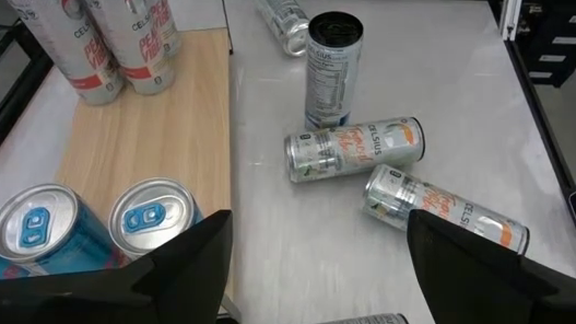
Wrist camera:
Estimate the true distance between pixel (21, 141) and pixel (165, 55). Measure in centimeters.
23.3 centimeters.
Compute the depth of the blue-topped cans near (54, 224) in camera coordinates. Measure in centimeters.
21.2 centimeters.
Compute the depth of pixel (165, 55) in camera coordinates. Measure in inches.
17.3 inches.
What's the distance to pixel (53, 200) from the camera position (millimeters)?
221 millimeters.
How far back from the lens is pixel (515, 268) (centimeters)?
6.8 centimeters.
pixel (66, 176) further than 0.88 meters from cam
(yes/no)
No.
